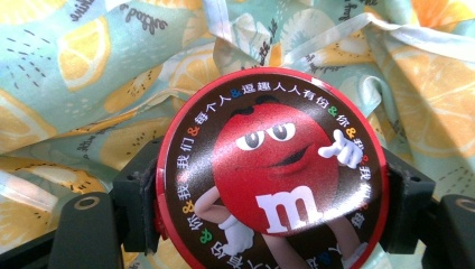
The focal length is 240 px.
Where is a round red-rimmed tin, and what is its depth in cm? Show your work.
Location: (251, 129)
Opposite edges: (157, 167), (385, 167)
Span in pixels = 385 - 157 = 228 px
Physical span: about 6.7 cm
Distance from the camera = focal length * physical span / span in pixels = 240 * 6.7 / 228 = 7.1 cm
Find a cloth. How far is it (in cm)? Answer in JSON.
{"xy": [108, 61], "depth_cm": 8.3}
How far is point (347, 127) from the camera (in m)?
0.074
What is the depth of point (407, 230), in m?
0.069
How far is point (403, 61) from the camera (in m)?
0.103
